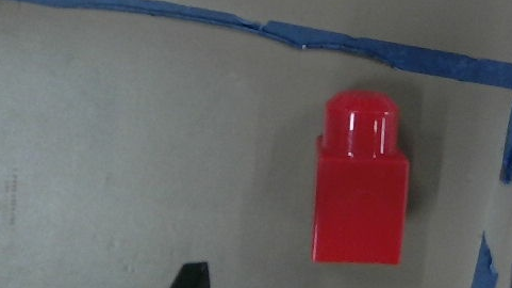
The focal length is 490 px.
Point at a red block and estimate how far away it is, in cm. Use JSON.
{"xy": [363, 170], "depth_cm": 16.6}
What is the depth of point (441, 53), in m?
0.193
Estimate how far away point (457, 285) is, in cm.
20.6
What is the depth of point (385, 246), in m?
0.169
